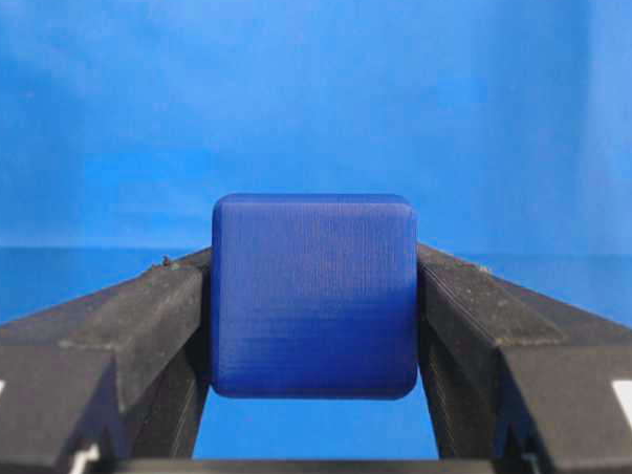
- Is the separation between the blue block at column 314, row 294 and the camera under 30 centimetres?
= yes
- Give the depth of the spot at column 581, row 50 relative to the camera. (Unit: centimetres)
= 39.1
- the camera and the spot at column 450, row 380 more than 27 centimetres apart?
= no
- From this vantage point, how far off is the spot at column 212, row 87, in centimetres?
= 38.9
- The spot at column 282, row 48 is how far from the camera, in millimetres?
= 393
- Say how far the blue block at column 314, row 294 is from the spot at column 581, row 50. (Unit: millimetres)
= 321
